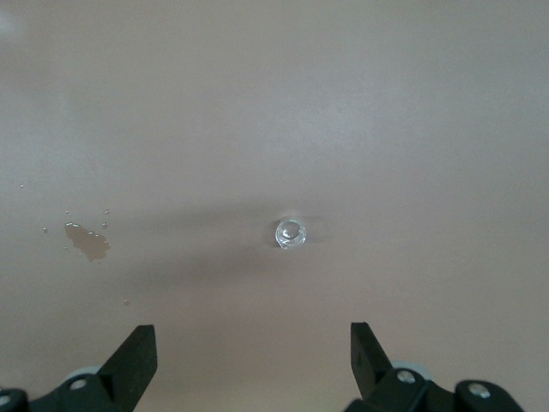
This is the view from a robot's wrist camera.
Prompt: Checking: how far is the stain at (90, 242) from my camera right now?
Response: ~62.1 cm

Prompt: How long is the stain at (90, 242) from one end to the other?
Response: ~9.0 cm

